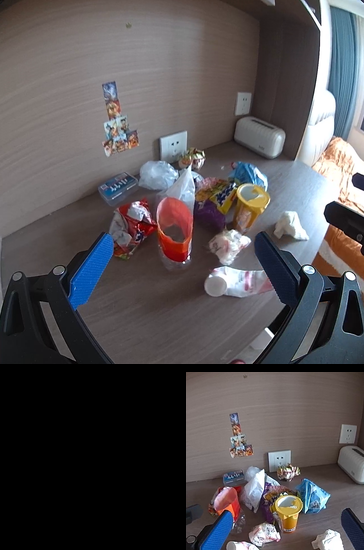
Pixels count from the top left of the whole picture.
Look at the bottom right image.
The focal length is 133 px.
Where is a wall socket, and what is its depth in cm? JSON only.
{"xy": [279, 460], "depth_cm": 50.3}
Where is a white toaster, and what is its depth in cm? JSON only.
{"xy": [357, 471], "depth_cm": 43.3}
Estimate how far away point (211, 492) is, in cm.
41.8
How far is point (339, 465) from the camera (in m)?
0.554
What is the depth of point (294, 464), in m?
0.538
